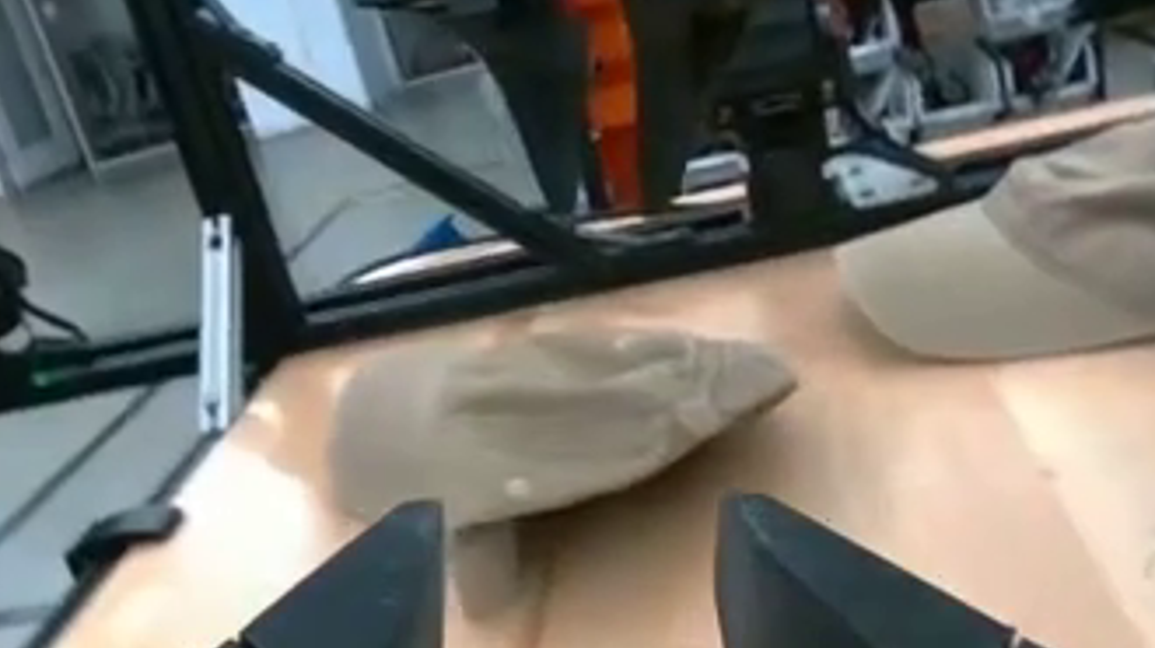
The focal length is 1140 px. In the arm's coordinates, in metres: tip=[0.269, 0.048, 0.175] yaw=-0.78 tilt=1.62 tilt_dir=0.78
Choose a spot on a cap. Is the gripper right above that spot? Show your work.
Cap: pixel (512, 425)
Spot straight below the gripper: below the image
Offset right in the image: about -0.029 m
Offset up in the image: about 0.325 m
Image right, in the arm's axes = (cos(yaw), sin(yaw)) = (cos(-0.78), sin(-0.78)) = (0.711, -0.703)
Image up, in the arm's axes = (-sin(yaw), cos(yaw)) = (0.703, 0.711)
Move = offset right * image right + offset up * image up = -0.029 * (0.711, -0.703) + 0.325 * (0.703, 0.711) = (0.208, 0.251) m
Goal = tip + move = (0.269, 0.048) + (0.208, 0.251) = (0.477, 0.299) m
Distance to move = sqrt(0.208^2 + 0.251^2) = 0.326 m
Lined up (within 0.02 m)? 0.326 >= 0.02, so no
